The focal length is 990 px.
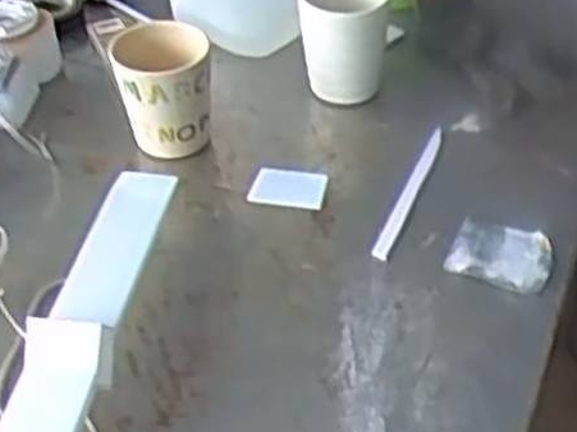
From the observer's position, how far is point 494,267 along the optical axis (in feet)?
2.25

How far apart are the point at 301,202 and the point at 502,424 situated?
0.25 metres

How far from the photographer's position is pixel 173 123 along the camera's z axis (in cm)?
78.9

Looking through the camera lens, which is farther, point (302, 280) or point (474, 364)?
point (302, 280)

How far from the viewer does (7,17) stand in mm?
916

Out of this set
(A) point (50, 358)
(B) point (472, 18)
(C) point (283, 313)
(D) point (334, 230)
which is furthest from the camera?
(B) point (472, 18)

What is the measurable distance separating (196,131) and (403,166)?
0.551ft

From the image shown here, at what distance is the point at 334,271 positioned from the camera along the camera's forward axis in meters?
0.70

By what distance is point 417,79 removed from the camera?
34.65 inches

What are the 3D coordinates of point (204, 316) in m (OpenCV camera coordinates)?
(-0.056, 0.067, 0.666)

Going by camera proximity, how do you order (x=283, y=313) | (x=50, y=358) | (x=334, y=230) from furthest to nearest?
(x=334, y=230) → (x=283, y=313) → (x=50, y=358)

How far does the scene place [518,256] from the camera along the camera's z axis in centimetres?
69.7

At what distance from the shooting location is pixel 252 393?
2.045 ft

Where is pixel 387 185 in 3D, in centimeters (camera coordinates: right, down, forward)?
(7.7, -2.4, 77.5)

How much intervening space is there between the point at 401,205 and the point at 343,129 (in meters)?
0.12

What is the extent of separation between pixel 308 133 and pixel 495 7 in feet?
0.75

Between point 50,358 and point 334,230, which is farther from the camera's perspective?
point 334,230

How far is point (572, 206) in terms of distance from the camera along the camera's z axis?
732 millimetres

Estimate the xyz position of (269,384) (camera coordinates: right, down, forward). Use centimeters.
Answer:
(-1.2, 10.7, 62.6)

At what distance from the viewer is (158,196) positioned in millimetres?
759

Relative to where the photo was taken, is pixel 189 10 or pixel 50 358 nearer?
pixel 50 358

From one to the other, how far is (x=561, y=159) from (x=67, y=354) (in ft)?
1.35

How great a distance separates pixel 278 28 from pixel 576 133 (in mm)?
299
